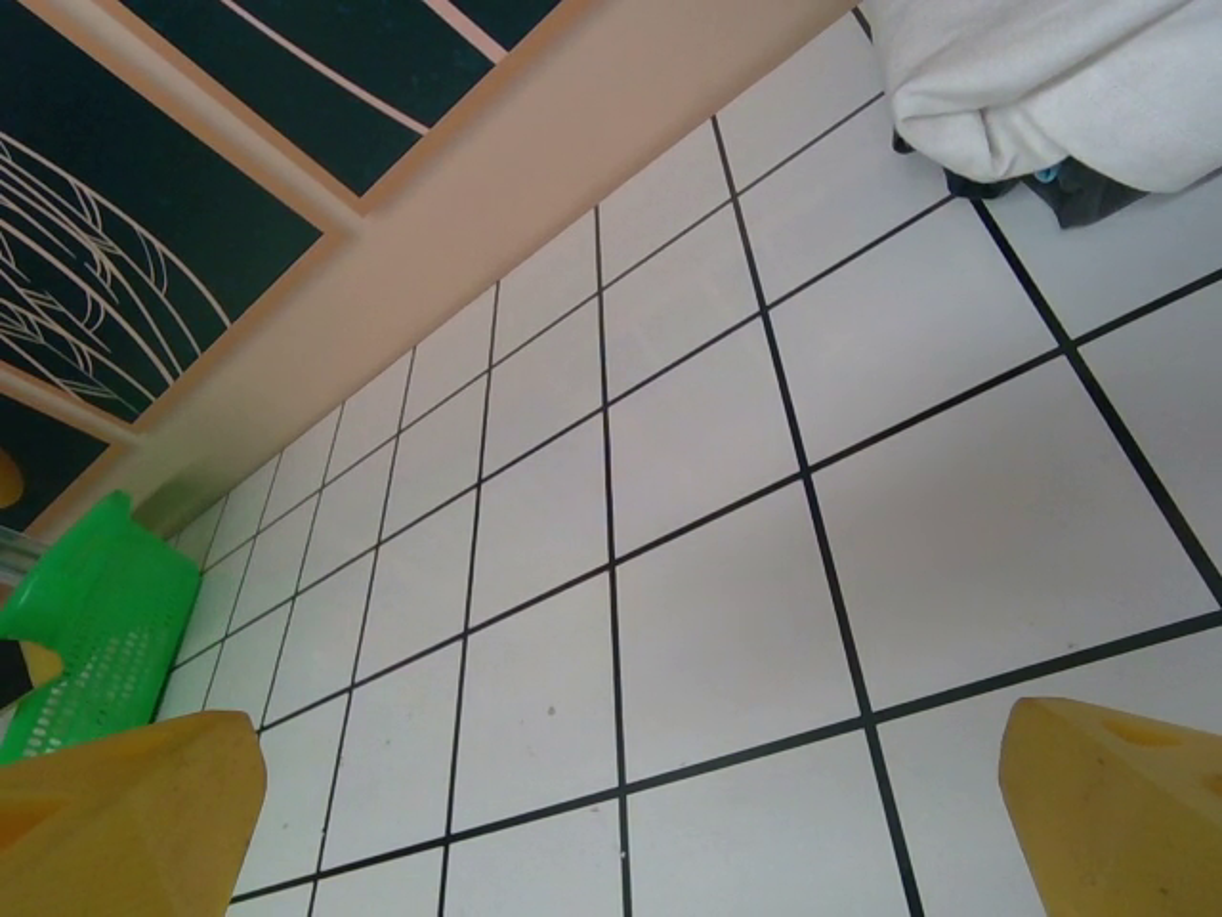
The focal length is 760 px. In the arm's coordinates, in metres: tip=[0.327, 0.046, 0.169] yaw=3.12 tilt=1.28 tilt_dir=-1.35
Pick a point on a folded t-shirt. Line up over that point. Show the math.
Folded t-shirt: pixel (1070, 77)
Spot straight below the gripper: below the image
Offset right in the image ~ 0.106 m
Offset up in the image ~ 0.194 m
Image right, in the arm's axes = (cos(yaw), sin(yaw)) = (cos(3.12), sin(3.12)) = (-1.000, 0.022)
Image up, in the arm's axes = (-sin(yaw), cos(yaw)) = (-0.022, -1.000)
Move = offset right * image right + offset up * image up = 0.106 * (-1.000, 0.022) + 0.194 * (-0.022, -1.000) = (-0.110, -0.192) m
New position = tip + move = (0.327, 0.046) + (-0.110, -0.192) = (0.217, -0.146) m
Length of the move = sqrt((-0.110)**2 + (-0.192)**2) = 0.221 m
Lined up to begin with (within 0.02 m)? 0.221 >= 0.02, so no
